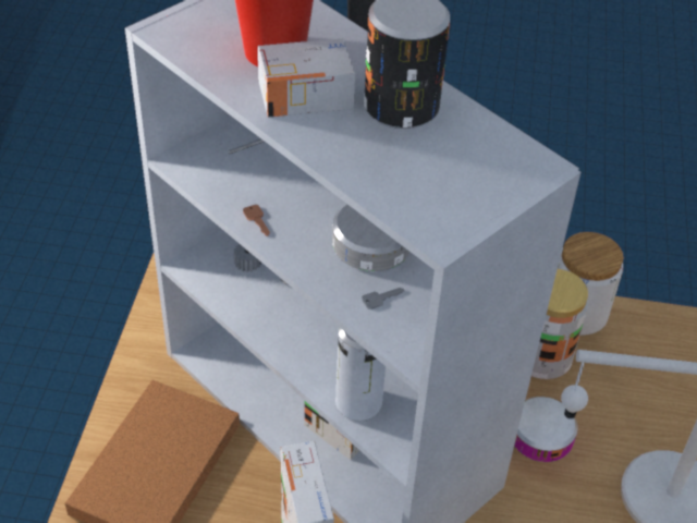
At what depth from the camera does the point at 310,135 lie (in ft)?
3.523

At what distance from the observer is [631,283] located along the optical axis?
2.657 m

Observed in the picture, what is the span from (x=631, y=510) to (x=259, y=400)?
1.625 feet

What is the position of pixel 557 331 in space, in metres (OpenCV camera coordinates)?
(0.272, 0.092, 1.480)

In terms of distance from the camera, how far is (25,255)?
2.653m

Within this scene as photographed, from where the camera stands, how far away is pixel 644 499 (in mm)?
1416

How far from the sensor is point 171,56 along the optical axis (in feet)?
3.778

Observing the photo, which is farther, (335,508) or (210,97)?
(335,508)

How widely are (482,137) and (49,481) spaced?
4.812ft

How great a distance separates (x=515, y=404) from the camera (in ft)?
4.234

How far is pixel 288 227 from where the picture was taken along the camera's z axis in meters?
1.237

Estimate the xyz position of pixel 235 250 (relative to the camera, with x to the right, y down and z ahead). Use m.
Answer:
(-0.141, -0.014, 1.425)

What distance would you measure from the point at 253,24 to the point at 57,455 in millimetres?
1418

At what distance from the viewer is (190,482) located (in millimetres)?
1396

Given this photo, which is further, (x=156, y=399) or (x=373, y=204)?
(x=156, y=399)

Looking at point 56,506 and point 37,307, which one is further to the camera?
point 37,307

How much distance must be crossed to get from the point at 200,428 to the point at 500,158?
59.8 cm
